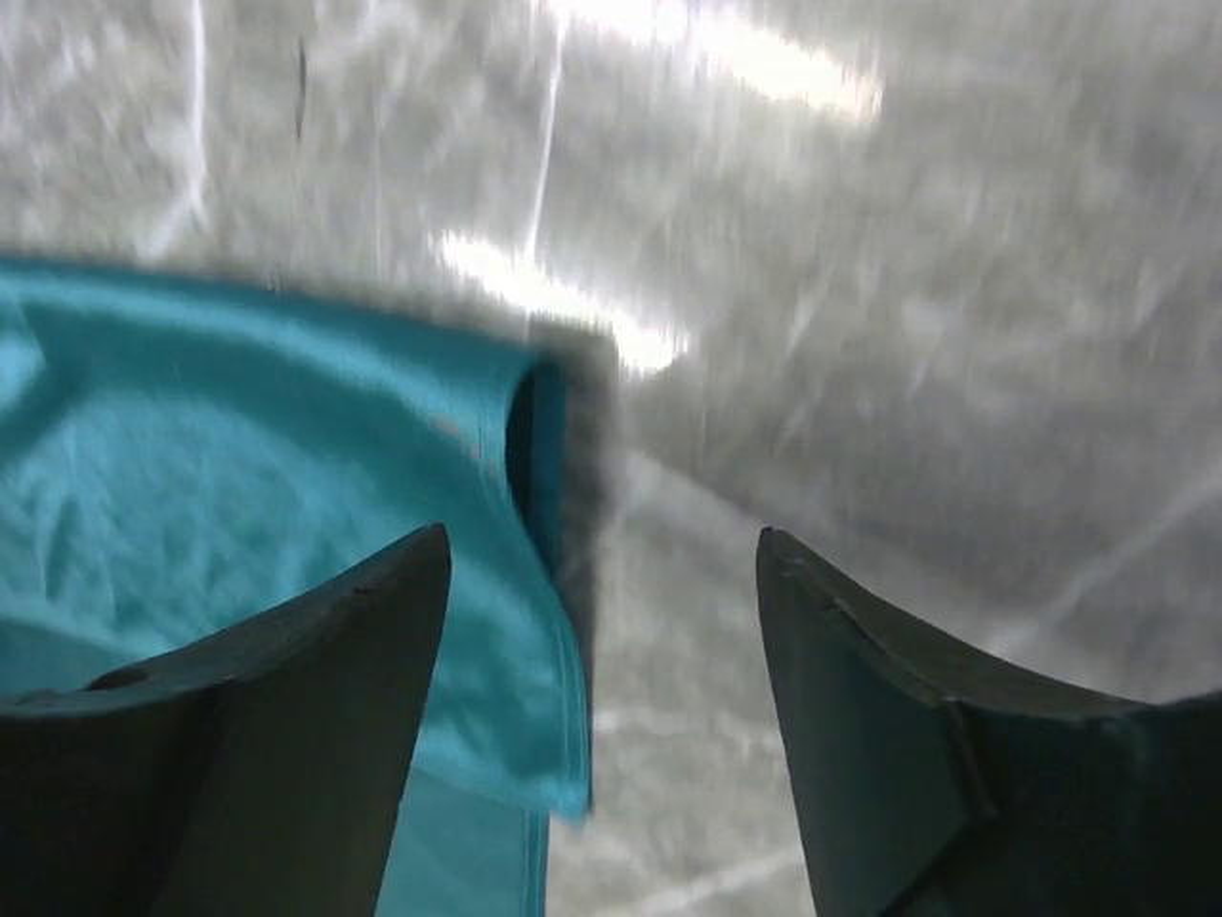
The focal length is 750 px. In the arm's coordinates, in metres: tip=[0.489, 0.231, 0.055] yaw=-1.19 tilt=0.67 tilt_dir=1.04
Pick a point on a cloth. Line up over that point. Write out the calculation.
Cloth: at (214, 444)
Where the gripper would land: (668, 487)
Offset right in the image ≈ -0.165 m
Offset up in the image ≈ -0.014 m (measured parallel to the ground, though from here the point appears above the landing spot)
Image right, in the arm's axes = (cos(yaw), sin(yaw)) = (cos(-1.19), sin(-1.19)) = (0.372, -0.928)
Image up, in the arm's axes = (-sin(yaw), cos(yaw)) = (0.928, 0.372)
Move = offset right × image right + offset up × image up = -0.165 × (0.372, -0.928) + (-0.014) × (0.928, 0.372) = (-0.074, 0.148) m
Goal = tip + move = (0.489, 0.231) + (-0.074, 0.148) = (0.415, 0.379) m
Length of the move = √((-0.074)² + 0.148²) = 0.165 m
Lined up before moving (within 0.02 m)? 0.165 ≥ 0.02, so no
